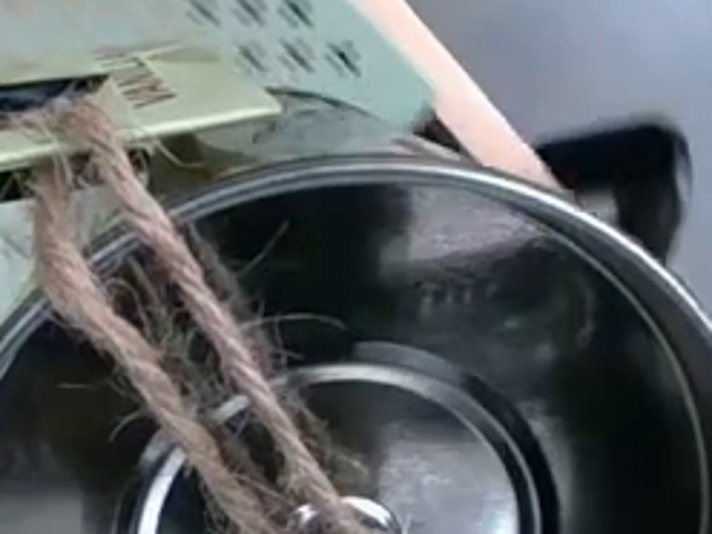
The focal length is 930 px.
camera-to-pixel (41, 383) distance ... 8.0 cm
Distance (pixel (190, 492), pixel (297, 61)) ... 16.5 cm
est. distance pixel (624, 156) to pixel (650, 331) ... 31.9 cm
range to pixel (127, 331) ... 7.7 cm
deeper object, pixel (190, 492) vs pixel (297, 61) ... pixel (297, 61)
